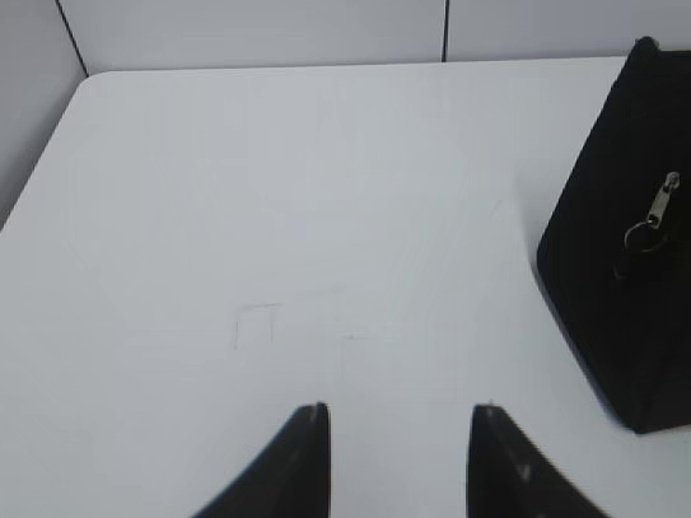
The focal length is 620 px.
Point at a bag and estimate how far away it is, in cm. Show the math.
Position in the image: (662, 256)
Edges: (665, 52), (665, 427)
Size in pixels = 427 - 52 = 375 px
True size ~ 20.3 cm
Depth = focal length * true size / size in pixels = 620 * 20.3 / 375 = 33.6 cm
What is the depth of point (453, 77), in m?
0.669
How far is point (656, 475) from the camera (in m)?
0.351
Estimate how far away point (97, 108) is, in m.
0.659
